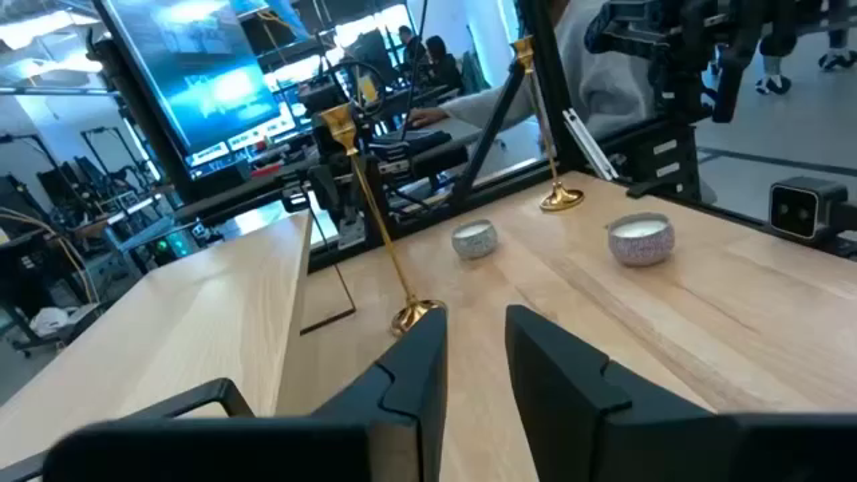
Q1. What's the depth of the small patterned candle cup located at 640,234 in this frame? Answer in cm. No need to be exact. Just the number.
A1. 42

Q2. How much reach is still needed along the approach axis to get level with the brass candlestick located at 411,308? Answer in cm. No need to be exact. Just the number.
A2. 35

Q3. Left of the end effector or right of it, where's the brass candlestick located at 411,308?
A3. left

Q4. How far left or right of the fingertips is the small patterned candle cup located at 640,234? Answer in cm. No need to be exact.
A4. 19 right

